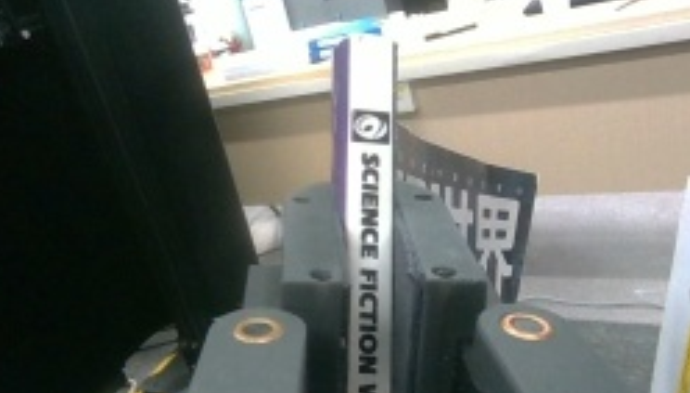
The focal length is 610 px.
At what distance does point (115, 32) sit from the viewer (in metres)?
1.347

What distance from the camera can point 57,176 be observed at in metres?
1.399

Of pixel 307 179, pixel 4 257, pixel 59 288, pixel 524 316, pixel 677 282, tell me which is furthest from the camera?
pixel 307 179

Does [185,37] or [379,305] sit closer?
[379,305]

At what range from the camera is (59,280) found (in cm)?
142.0

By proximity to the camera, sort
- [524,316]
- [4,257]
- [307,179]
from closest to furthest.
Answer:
[524,316] → [4,257] → [307,179]

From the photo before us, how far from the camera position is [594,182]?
1.470 metres

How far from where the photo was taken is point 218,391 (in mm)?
60

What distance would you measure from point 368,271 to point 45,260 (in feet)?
4.869

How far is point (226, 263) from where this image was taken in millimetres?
1604

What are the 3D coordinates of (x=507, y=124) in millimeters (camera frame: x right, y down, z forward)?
(386, -174, 1476)

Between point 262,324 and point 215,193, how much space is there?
1.477 m

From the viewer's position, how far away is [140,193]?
1.481 meters

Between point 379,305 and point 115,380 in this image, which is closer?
point 379,305

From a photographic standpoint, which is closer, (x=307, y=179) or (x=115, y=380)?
(x=115, y=380)

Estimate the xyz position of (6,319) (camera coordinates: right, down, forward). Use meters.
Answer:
(-0.757, 0.275, 1.303)

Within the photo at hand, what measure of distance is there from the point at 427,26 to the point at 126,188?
921 mm

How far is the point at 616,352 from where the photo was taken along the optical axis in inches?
57.52

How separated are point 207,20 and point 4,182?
3.619 meters

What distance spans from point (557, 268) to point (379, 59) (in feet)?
6.076

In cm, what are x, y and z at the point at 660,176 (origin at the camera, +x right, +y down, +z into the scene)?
(70.7, -4.4, 140.6)

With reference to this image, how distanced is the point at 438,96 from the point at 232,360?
148.7cm

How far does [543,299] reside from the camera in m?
1.703
